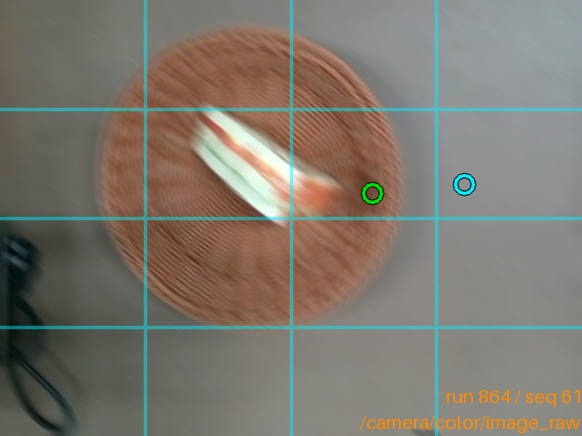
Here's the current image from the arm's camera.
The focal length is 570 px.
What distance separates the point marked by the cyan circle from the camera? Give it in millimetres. about 586 mm
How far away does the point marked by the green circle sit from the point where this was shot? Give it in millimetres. about 565 mm
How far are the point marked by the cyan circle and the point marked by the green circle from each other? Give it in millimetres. about 104 mm
